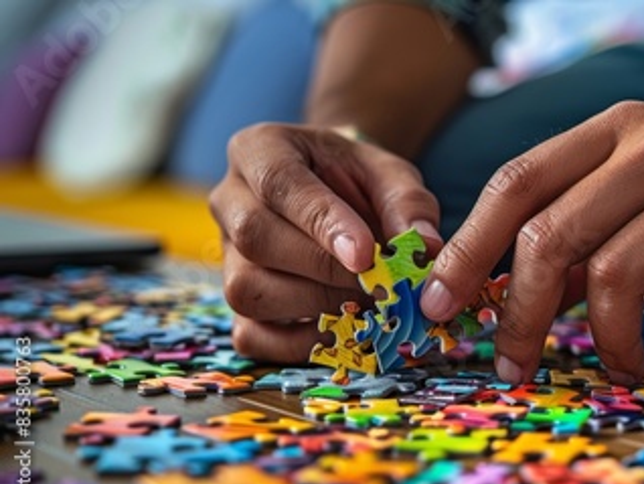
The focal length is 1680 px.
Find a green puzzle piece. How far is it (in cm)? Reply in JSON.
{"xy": [448, 442], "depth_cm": 46.9}
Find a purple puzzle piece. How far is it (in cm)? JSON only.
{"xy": [478, 482], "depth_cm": 43.2}
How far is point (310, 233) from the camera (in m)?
0.557
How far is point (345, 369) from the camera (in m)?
0.547
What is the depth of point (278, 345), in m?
0.587
